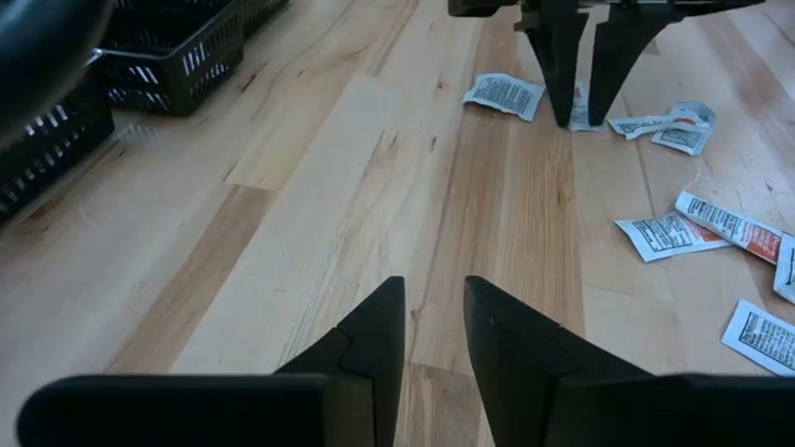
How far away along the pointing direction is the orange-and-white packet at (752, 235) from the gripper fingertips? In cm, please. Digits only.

11.3

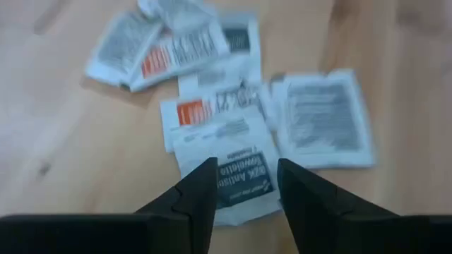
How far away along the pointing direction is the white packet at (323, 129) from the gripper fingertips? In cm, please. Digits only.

2.1

